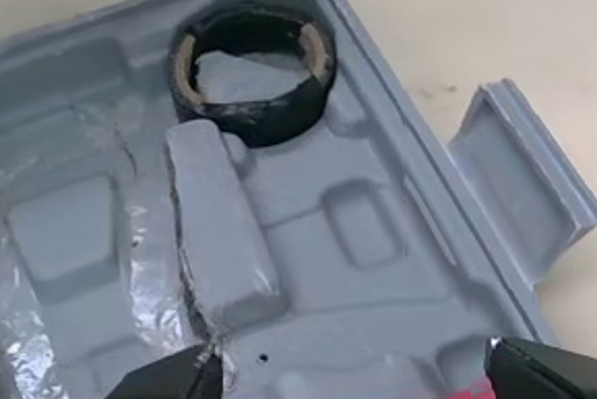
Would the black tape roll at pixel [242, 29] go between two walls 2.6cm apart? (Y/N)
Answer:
N
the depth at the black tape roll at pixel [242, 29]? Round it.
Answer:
0.22m
